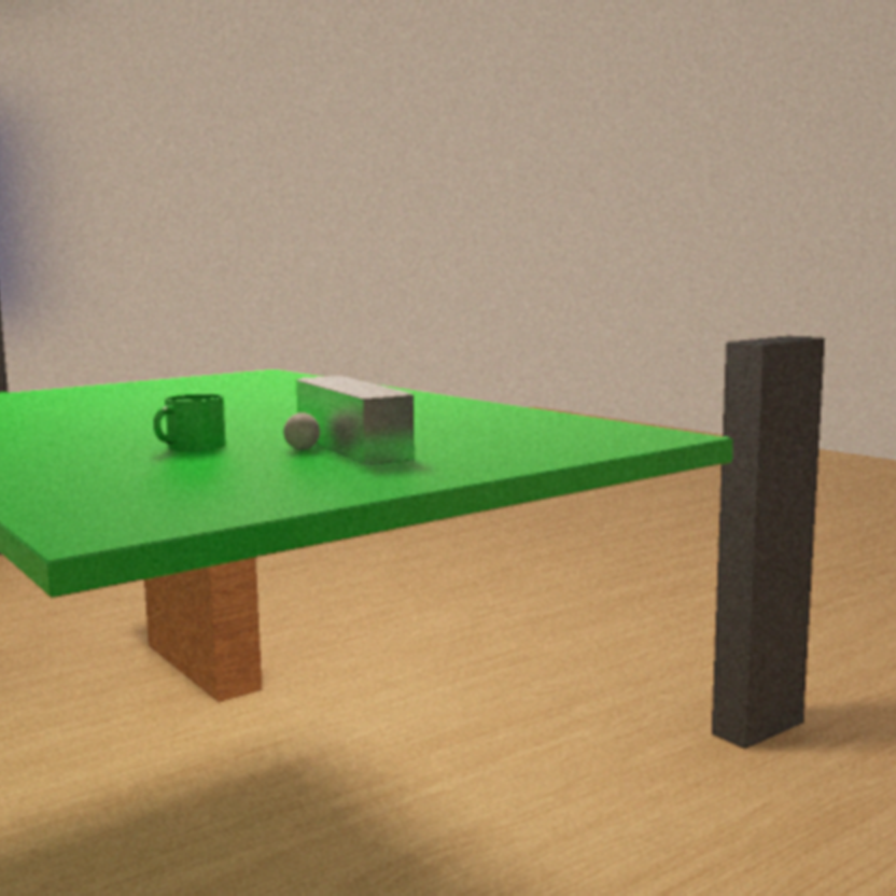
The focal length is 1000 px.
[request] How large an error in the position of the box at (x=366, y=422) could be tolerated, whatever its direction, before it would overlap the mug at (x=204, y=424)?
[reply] 9.4 cm.
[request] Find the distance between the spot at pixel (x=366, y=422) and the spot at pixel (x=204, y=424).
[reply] 22.0 cm.
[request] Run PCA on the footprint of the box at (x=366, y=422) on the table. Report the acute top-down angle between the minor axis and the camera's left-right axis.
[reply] 27 degrees.
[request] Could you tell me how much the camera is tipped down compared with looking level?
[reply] 10 degrees.
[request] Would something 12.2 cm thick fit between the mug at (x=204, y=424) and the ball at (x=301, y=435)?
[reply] No.
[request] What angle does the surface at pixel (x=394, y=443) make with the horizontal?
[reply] 90 degrees.
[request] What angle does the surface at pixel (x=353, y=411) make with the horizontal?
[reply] 90 degrees.
